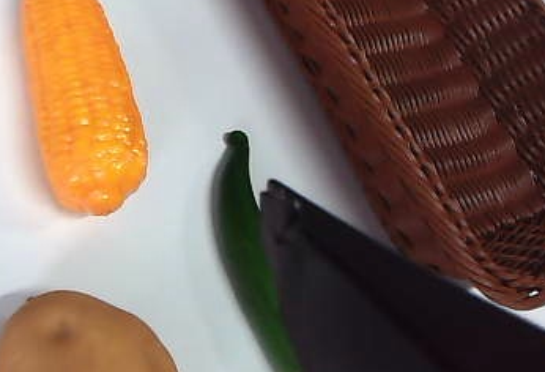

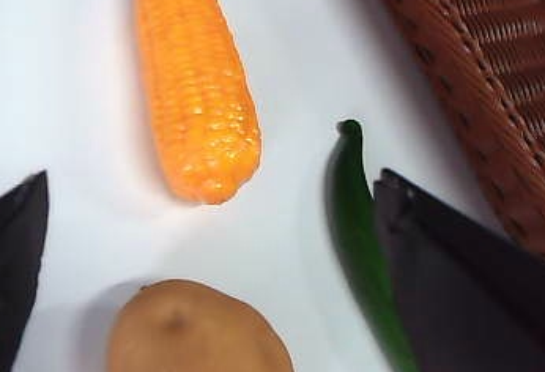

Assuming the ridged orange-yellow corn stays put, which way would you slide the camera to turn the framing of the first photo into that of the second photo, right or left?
left
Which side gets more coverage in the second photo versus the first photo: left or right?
left
